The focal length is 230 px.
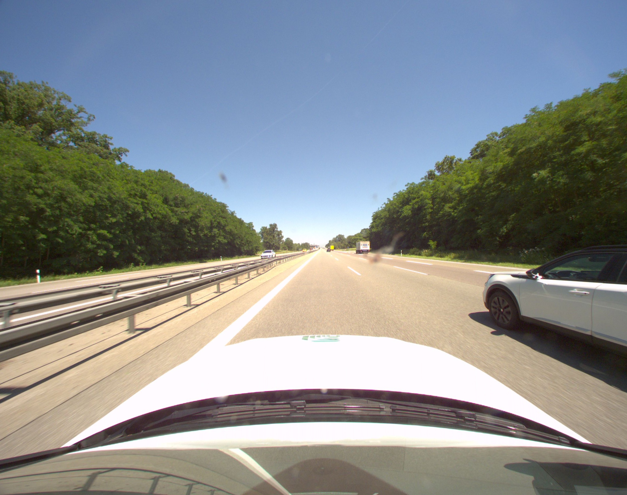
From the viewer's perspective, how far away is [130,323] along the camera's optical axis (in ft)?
16.5

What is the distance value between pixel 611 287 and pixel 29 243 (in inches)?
1449

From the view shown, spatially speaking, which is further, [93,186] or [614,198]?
[93,186]

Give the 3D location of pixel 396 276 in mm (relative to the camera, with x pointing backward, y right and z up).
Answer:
(-12327, 4120, -1586)

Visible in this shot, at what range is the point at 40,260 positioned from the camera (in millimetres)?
25079

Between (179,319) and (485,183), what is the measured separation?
3160 centimetres

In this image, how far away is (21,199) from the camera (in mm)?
20197

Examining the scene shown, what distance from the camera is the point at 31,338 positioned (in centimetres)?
261

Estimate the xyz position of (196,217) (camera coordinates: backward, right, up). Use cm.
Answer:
(-4746, -2465, 570)

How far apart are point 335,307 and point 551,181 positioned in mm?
22855

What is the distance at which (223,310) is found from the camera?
19.4ft

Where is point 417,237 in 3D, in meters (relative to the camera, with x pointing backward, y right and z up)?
(-54.11, 22.92, 2.01)

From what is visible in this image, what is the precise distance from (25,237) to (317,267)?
92.7 feet

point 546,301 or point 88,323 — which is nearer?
point 88,323

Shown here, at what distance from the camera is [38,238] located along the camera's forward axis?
2394cm

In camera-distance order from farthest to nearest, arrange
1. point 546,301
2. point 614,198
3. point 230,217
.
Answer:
point 230,217 → point 614,198 → point 546,301

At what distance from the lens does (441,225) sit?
47.4 meters

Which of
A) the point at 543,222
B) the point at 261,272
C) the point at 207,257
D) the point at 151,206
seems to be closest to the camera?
the point at 261,272

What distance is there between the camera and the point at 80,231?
27.0 meters

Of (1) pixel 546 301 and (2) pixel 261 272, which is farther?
(2) pixel 261 272

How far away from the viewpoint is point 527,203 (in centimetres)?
2290

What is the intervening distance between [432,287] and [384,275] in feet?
13.6

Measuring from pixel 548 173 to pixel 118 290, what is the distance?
27.4 meters
